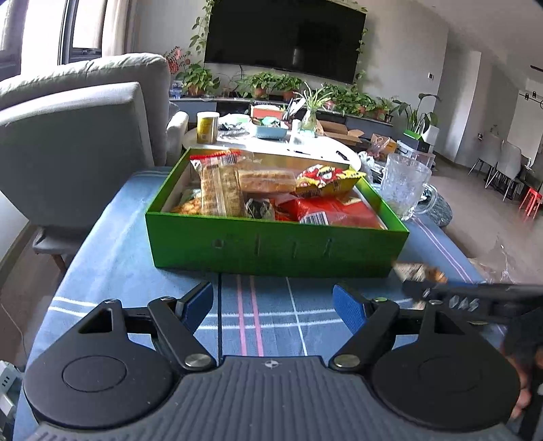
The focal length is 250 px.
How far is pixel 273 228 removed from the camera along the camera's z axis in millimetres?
217

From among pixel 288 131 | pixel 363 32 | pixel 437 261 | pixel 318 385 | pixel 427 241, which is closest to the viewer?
pixel 318 385

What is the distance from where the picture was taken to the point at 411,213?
1.258 ft

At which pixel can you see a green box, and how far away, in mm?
(275, 248), 230 mm

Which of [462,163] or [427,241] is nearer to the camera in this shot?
[427,241]

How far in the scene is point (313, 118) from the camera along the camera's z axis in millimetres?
1153

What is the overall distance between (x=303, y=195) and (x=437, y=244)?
24.0 centimetres

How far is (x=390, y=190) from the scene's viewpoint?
1.209 feet

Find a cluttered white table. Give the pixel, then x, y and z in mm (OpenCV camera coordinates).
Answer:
(272, 142), at (2, -324, 941)

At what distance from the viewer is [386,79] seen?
2.260m

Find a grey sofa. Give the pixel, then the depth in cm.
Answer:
(78, 142), 37.2 cm

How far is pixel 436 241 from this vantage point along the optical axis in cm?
34.6

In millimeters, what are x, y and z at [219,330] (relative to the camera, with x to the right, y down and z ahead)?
(-42, 83, 190)

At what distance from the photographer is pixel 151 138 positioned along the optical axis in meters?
0.524

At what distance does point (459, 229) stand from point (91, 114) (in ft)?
7.173

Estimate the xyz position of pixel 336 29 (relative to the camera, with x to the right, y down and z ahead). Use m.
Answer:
(0.623, -1.910, 1.844)

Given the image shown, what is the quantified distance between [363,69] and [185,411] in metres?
2.885

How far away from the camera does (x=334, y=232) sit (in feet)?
0.736

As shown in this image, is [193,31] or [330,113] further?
[330,113]

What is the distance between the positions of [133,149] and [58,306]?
0.365m
